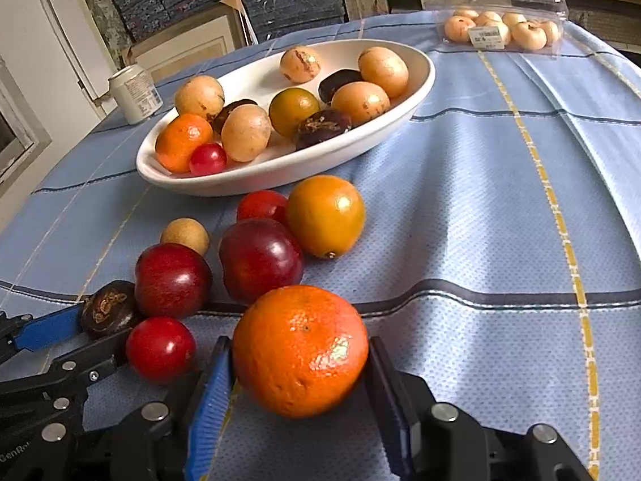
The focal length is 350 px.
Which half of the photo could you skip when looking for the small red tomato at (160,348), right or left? right
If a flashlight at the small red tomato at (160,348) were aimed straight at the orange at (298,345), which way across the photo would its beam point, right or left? right
